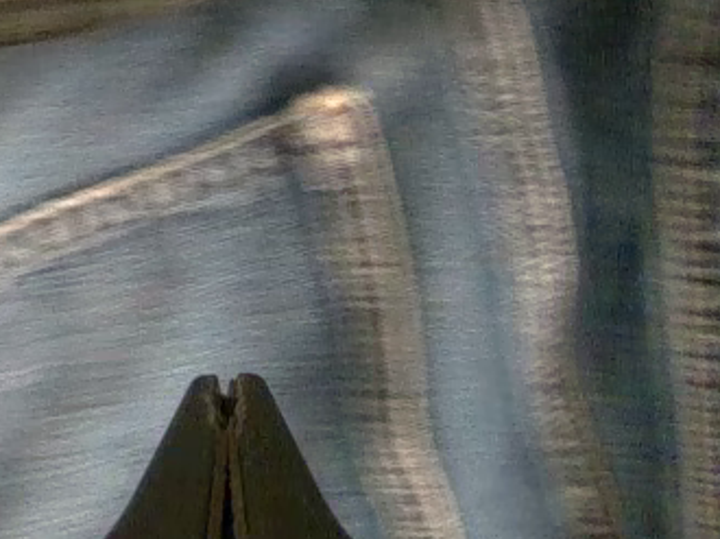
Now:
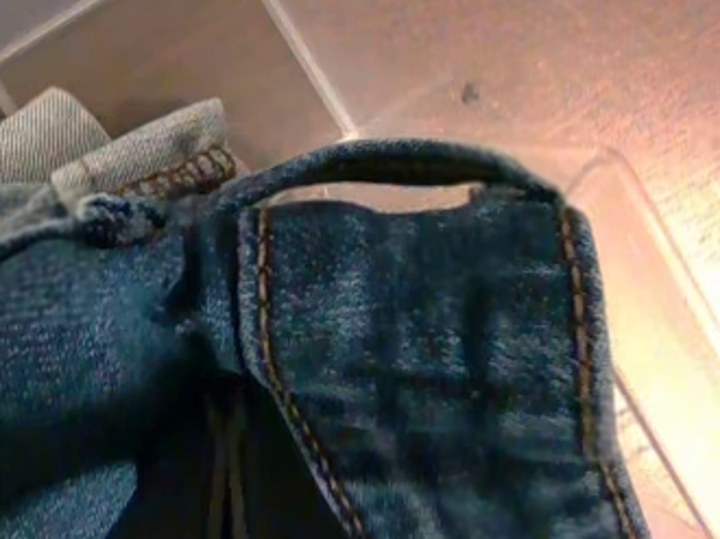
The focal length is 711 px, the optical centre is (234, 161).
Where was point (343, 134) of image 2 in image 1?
out of view
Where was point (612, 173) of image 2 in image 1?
hidden
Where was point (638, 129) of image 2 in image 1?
out of view
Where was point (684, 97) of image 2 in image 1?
out of view
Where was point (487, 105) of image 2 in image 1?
out of view
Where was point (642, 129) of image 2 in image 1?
out of view
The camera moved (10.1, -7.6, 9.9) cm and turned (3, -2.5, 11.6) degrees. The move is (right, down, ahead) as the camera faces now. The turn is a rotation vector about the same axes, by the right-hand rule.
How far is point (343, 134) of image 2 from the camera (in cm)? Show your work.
Match in image 1: out of view, so can't triangulate
Depth by eye ≈ 20.0 cm
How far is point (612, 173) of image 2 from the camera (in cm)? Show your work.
Match in image 1: hidden, so can't triangulate
Depth by eye ≈ 21.2 cm
